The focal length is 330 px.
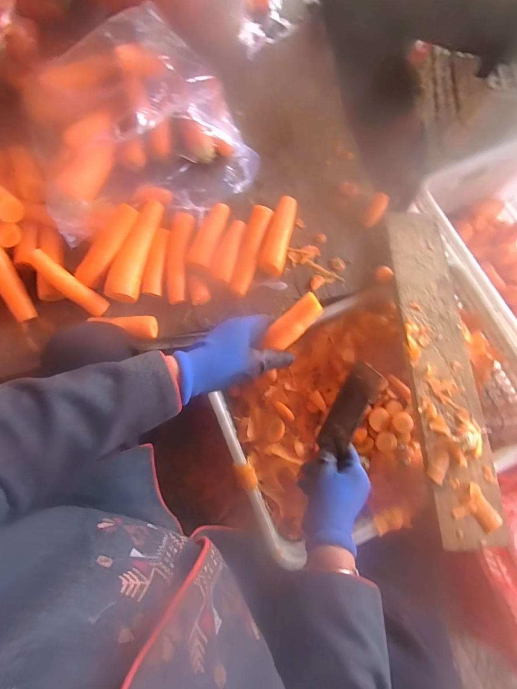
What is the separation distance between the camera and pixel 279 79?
0.676 m

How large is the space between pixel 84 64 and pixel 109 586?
0.709m

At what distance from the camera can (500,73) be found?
69.6cm

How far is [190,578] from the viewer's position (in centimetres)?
24.8

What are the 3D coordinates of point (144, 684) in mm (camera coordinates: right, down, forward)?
(-62, 186, 182)

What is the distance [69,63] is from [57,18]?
0.269m

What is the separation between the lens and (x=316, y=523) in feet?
1.354

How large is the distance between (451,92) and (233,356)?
931mm

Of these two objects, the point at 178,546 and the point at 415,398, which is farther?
the point at 415,398

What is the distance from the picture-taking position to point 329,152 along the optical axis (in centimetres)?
65.5

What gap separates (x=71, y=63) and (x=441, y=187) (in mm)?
729

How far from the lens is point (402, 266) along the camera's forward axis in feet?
1.897

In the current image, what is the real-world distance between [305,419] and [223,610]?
0.381 meters

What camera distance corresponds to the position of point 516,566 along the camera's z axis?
1.608 feet

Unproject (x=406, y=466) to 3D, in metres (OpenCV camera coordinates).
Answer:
(0.250, 0.205, 0.560)

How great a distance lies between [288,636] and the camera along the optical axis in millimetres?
325

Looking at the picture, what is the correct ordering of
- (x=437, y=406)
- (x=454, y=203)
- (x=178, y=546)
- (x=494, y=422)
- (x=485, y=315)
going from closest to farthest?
(x=178, y=546)
(x=437, y=406)
(x=485, y=315)
(x=494, y=422)
(x=454, y=203)

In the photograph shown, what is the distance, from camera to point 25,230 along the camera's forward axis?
0.556 metres

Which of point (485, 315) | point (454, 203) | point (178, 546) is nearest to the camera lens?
point (178, 546)

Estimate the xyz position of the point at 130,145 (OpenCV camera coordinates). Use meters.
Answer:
(-0.222, -0.345, 0.567)

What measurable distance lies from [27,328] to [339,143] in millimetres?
685

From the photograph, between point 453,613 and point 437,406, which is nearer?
point 437,406

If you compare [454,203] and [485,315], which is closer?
[485,315]
